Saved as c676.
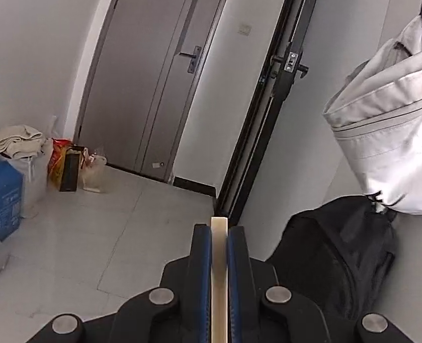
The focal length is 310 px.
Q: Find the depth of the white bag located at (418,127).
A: 0.27 m
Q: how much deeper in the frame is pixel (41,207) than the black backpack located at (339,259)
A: 1.05 m
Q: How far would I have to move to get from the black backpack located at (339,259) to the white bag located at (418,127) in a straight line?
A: 0.22 m
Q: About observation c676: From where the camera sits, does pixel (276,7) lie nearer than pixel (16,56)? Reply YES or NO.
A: NO
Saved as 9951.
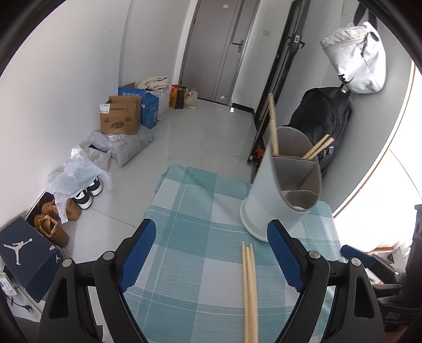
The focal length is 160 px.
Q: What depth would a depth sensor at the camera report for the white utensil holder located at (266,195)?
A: 0.22 m
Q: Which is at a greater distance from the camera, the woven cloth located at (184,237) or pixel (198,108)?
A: pixel (198,108)
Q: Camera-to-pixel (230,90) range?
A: 2.15 m
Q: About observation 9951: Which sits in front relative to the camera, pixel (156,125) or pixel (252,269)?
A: pixel (252,269)
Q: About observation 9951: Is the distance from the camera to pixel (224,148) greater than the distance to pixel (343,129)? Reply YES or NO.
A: YES
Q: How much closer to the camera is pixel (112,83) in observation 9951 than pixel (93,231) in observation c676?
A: 0.61 m
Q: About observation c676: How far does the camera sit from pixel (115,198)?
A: 1.89 m
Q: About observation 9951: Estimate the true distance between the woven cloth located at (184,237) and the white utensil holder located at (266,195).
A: 0.14 m
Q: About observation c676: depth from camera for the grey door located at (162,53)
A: 2.20 m
